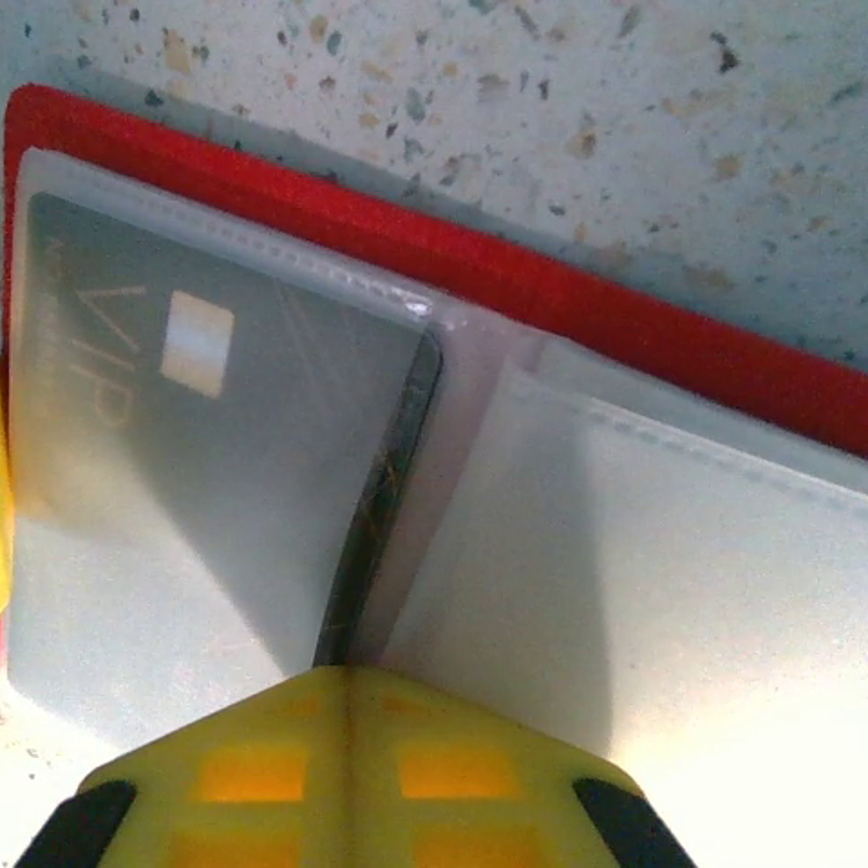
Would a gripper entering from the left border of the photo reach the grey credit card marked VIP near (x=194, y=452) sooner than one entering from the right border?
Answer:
yes
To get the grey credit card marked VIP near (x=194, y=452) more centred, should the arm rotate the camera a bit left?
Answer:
yes
